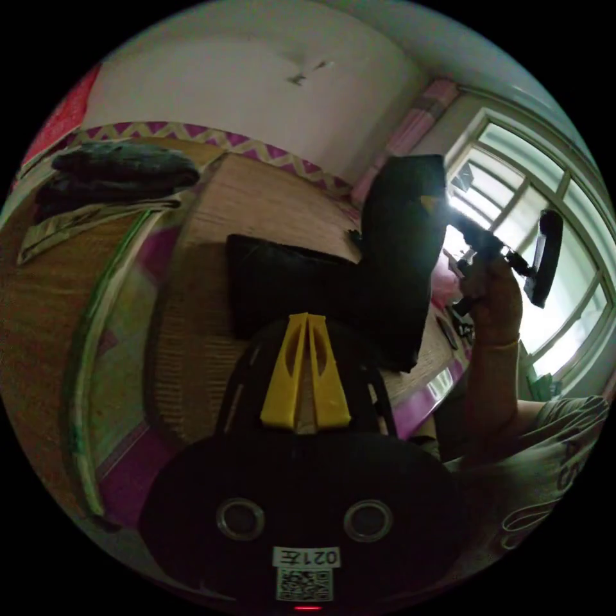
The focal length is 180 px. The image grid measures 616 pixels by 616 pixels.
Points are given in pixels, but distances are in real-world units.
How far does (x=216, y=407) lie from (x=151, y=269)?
0.27m

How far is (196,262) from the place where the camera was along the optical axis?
0.966 feet

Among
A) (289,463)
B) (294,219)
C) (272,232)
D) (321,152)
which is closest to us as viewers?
(289,463)

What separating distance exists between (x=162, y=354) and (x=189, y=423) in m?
0.09

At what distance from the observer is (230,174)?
708 mm

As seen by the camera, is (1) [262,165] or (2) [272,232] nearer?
(2) [272,232]

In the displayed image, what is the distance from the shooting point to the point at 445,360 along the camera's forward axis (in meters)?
0.61

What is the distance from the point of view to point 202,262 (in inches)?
11.93

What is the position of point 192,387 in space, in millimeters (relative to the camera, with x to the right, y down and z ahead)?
(-140, 87, 178)

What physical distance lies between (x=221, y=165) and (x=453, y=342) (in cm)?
164.3

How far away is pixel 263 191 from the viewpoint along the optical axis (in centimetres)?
74.5

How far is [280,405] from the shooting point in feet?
0.22

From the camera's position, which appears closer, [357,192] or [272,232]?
[272,232]

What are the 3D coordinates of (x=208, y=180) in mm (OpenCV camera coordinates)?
(-419, -541, 549)

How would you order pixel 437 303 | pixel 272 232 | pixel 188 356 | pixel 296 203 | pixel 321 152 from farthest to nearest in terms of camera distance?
1. pixel 321 152
2. pixel 437 303
3. pixel 296 203
4. pixel 272 232
5. pixel 188 356

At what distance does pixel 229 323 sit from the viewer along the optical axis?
26.1 centimetres

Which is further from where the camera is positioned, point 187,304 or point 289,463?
point 187,304

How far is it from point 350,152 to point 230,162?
1.50m

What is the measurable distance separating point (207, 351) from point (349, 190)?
252.6 centimetres

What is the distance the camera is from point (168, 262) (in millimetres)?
266

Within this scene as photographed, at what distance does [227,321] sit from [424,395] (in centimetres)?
50.4

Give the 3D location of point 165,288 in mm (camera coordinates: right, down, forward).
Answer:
(-230, -40, 231)

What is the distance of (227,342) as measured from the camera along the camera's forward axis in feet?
0.79
